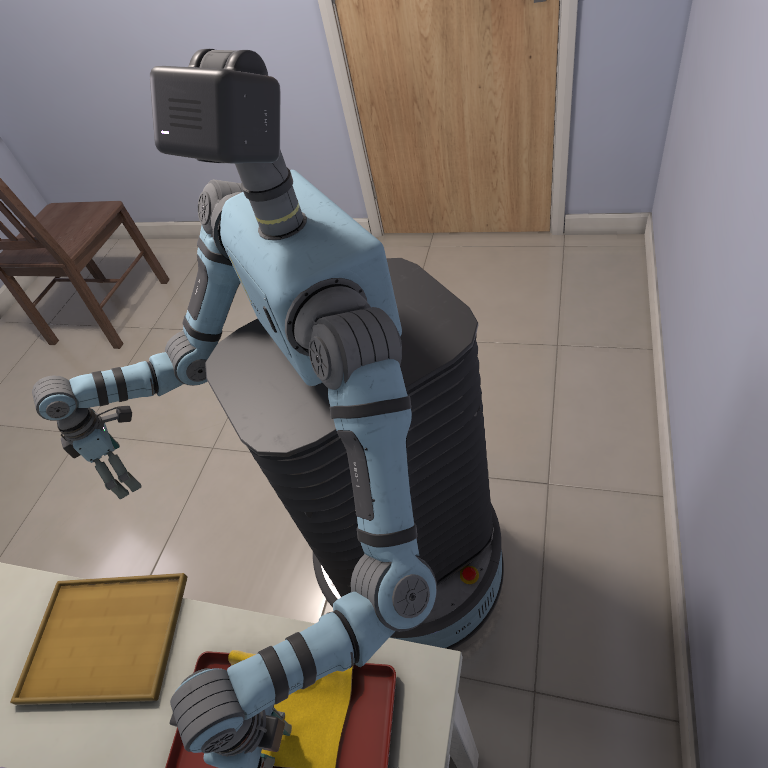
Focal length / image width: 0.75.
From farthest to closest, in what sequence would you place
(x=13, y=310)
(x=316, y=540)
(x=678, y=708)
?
1. (x=13, y=310)
2. (x=678, y=708)
3. (x=316, y=540)

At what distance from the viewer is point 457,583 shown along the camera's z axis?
142.5 cm

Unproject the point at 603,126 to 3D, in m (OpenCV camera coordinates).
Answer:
(0.838, -0.983, 2.215)

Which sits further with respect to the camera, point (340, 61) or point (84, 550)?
point (340, 61)

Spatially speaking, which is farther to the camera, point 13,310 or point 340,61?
point 13,310

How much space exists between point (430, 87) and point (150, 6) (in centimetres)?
113.5

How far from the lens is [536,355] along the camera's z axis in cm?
217.3

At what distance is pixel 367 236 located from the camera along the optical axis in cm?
74.2

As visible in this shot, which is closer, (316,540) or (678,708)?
(316,540)

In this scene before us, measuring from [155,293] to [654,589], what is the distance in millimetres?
2486

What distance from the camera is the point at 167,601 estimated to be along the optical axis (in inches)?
38.22

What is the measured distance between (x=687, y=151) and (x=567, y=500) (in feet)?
3.707

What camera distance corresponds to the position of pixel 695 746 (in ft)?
4.098

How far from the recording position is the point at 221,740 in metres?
0.578

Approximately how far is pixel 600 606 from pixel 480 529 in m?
0.468

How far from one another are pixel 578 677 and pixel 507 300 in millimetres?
1429

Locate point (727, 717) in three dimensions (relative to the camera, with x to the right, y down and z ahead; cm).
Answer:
(63.5, 61.6, 107.3)

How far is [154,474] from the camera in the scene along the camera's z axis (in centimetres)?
213.1

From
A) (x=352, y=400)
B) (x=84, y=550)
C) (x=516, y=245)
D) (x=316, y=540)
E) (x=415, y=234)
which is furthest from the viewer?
(x=415, y=234)

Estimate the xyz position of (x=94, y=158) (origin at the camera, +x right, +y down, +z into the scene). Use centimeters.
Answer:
(-144.4, -112.5, 289.6)

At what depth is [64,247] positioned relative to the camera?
7.915 feet

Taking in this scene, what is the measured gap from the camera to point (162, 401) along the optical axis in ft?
7.780

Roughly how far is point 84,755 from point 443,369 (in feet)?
2.550
